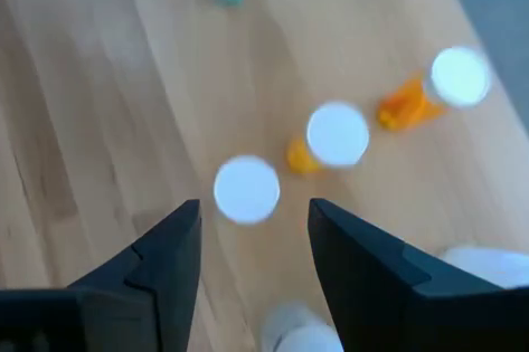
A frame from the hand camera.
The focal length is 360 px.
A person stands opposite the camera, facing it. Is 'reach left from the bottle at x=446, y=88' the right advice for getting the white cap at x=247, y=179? no
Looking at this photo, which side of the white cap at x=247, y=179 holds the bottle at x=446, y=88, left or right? right
